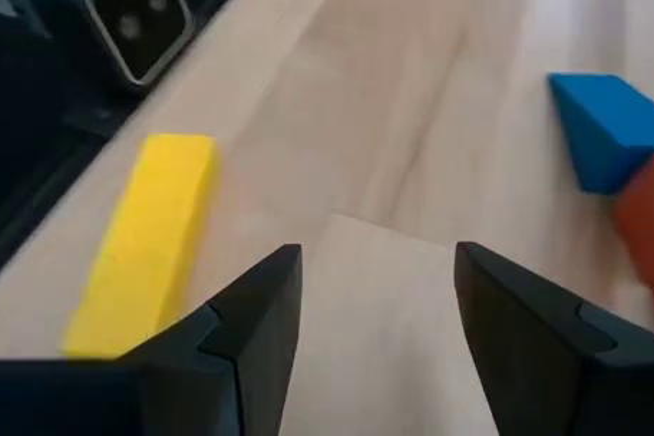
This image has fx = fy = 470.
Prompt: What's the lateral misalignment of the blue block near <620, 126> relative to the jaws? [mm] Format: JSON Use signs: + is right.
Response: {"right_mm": 84}

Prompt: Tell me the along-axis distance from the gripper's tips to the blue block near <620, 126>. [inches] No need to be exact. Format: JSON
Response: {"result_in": 2}

